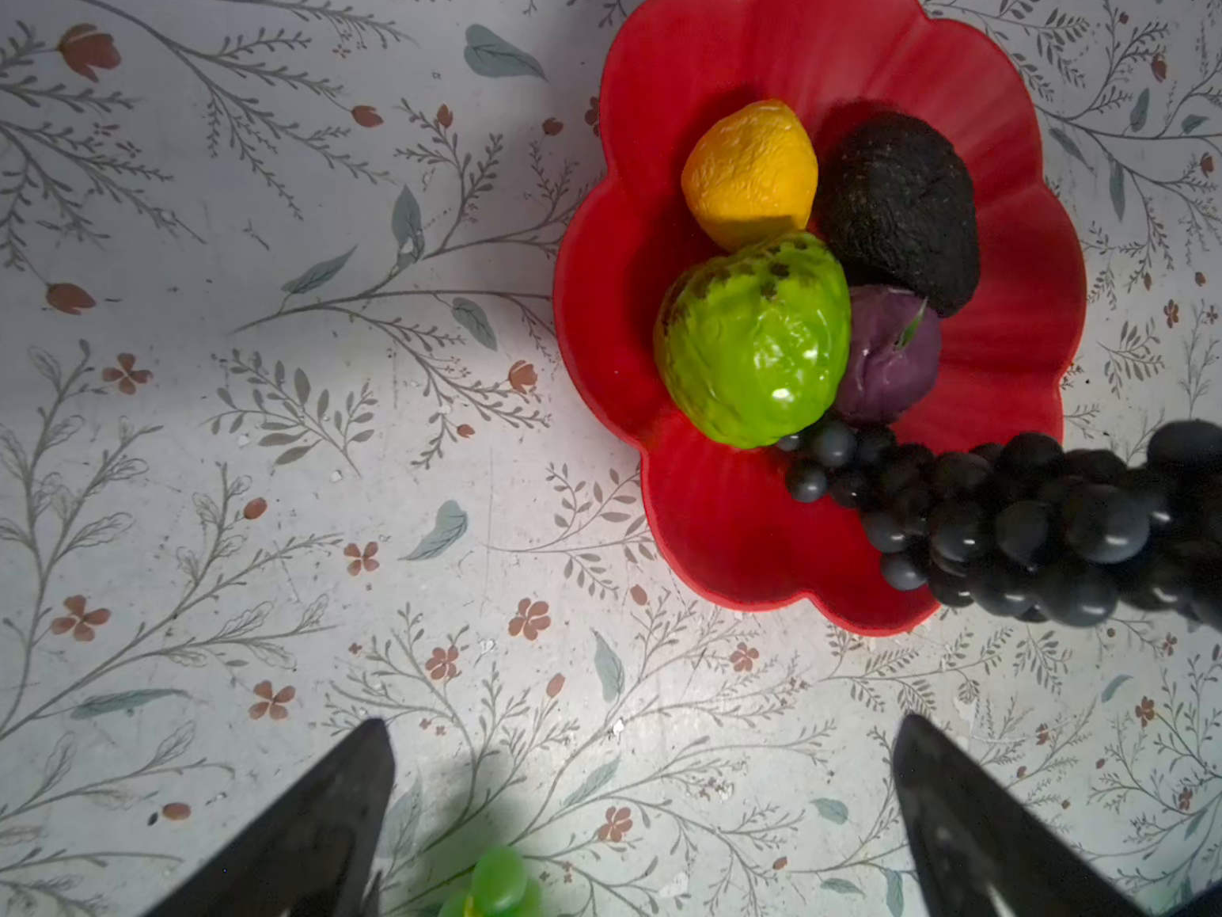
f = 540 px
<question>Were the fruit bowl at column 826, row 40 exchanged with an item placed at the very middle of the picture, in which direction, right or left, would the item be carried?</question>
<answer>Right</answer>
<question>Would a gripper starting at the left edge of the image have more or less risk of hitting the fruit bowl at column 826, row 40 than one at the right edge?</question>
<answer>Less</answer>
